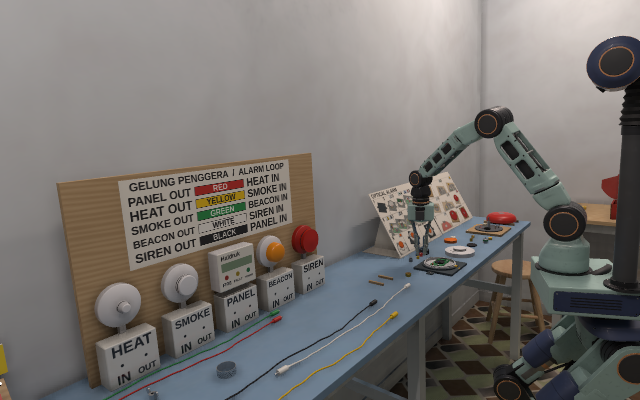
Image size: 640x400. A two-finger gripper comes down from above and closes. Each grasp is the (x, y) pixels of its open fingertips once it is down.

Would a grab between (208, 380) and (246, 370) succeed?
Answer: Yes

